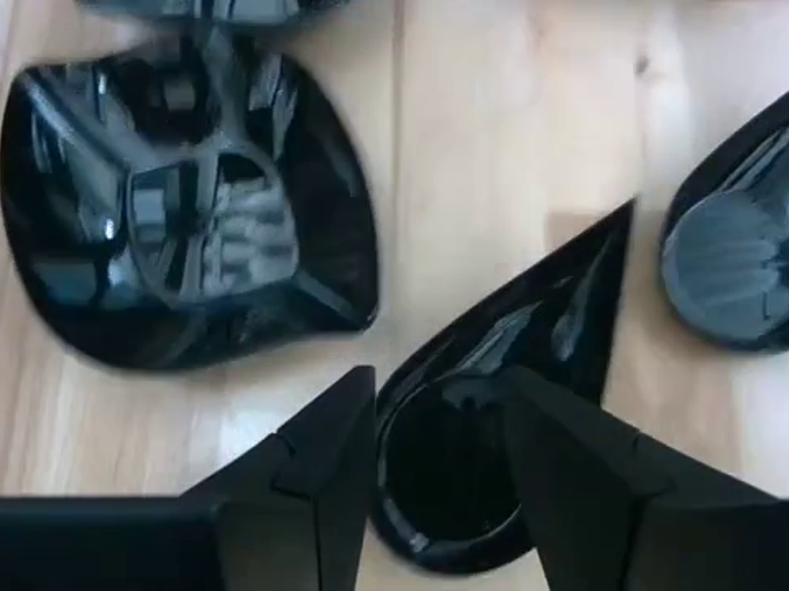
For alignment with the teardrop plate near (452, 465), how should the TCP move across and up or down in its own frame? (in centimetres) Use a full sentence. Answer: The alignment correction needed for the teardrop plate near (452, 465) in the end effector's frame is 0.4 cm to the right and 2.5 cm down.
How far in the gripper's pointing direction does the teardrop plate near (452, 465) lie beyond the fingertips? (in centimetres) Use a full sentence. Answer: Along the tool axis, the teardrop plate near (452, 465) sits beyond the tool tip by 0.9 cm.
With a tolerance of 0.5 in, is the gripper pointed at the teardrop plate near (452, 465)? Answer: No.
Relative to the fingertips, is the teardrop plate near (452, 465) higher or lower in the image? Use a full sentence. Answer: In the image, the teardrop plate near (452, 465) appears lower than the fingertips.
